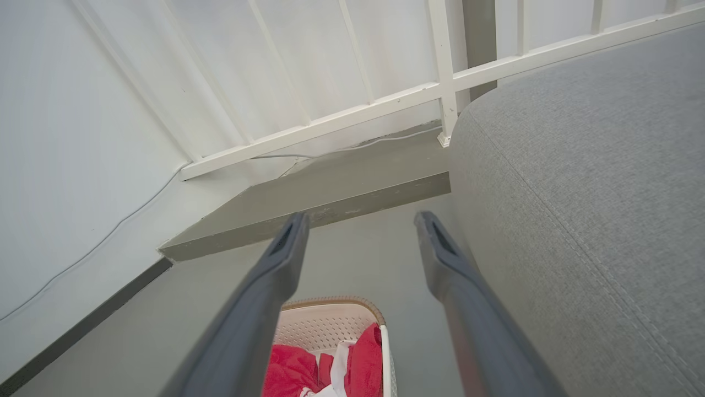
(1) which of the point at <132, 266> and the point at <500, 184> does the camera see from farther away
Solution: Looks like the point at <132, 266>.
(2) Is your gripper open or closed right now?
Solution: It's open.
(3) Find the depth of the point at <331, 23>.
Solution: Roughly 84.4 cm.
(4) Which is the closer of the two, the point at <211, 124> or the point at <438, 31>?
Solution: The point at <438, 31> sits closer.
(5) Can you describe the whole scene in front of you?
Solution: I'm looking at a corner of a room with a grey floor, a raised ledge and a white railing along the wall. A grey fabric-covered piece of furniture fills the right side, and a light-coloured basket holding red and white cloth sits at the bottom between my gripper fingers. A thin cable runs along the white wall on the left.
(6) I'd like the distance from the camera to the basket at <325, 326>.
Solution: Roughly 47.7 cm.
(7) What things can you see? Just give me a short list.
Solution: Basket, red and white cloth, white railing, grey upholstered furniture, cable
